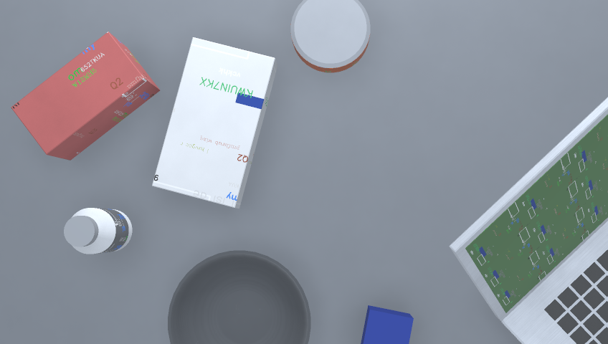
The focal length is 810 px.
- how far point 202,64 from point 475,12
I need it in centimetres.
- approximately 30.3 cm
- From the camera's point of view, is point 475,12 more than 200 cm away?
- nope
- If I'm looking through this camera, how far away is the bottle seen at 98,231, in centimetres?
- approximately 79.3 cm
- What distance is the can seen at 330,34 from the camera at, in centimetres?
- approximately 85.8 cm
- Please report the distance between the lens and the box seen at 85,98. I need it in centimetres.
- approximately 82.3 cm
- Camera distance of point 478,211, in centimetres?
- approximately 87.4 cm
